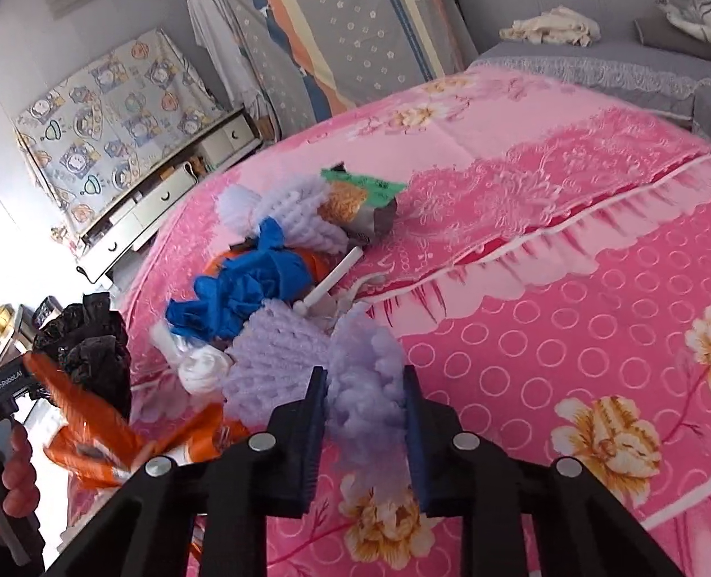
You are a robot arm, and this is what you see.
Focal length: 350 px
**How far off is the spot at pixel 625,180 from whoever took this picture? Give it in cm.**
About 19.4cm from the camera.

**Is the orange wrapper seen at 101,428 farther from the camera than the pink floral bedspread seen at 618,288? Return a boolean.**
false

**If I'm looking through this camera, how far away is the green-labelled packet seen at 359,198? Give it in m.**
Depth: 0.230m.

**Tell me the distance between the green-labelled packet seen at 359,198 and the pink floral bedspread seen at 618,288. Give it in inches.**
Best guess: 6.7in.

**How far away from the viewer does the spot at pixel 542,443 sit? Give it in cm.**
Roughly 11.0cm from the viewpoint.

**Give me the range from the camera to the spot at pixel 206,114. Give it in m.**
2.499m from the camera.

